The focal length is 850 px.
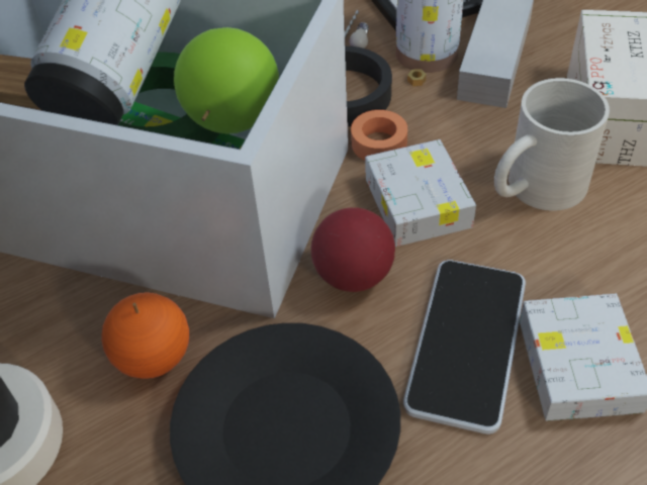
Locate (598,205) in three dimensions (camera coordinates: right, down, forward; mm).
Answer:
(238, -32, 731)

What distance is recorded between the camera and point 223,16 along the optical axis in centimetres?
70.2

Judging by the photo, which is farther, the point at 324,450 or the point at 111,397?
the point at 111,397

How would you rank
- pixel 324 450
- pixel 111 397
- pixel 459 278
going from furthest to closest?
pixel 459 278
pixel 111 397
pixel 324 450

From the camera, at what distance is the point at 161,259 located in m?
0.656

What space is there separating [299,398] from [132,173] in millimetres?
201

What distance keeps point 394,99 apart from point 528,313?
0.293 m

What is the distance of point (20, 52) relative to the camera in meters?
0.757

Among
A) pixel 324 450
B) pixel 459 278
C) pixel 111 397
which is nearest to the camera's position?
pixel 324 450

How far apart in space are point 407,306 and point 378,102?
228 mm

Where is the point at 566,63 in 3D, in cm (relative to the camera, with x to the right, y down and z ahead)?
(24.6, -18.2, 85.6)

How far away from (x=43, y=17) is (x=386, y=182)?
347 millimetres

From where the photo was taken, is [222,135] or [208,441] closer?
[208,441]

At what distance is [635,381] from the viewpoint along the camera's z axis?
0.588 meters

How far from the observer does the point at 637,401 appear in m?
0.588

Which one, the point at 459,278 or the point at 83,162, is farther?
the point at 459,278

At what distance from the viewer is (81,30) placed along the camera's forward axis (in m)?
0.592

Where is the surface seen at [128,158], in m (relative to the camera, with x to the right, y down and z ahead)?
(-0.132, -0.057, 0.574)

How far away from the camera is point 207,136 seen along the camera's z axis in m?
0.680

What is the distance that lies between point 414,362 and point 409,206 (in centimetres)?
13.8

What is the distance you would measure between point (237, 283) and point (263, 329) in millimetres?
41

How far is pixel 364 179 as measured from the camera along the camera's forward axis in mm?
764

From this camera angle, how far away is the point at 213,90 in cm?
60.9
